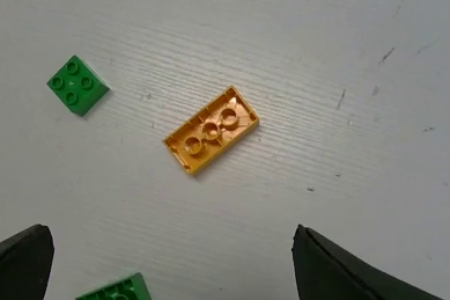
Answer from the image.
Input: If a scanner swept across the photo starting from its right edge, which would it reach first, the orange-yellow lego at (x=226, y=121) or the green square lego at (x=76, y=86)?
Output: the orange-yellow lego
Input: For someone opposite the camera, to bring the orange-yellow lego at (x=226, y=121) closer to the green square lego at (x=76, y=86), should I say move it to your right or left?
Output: right
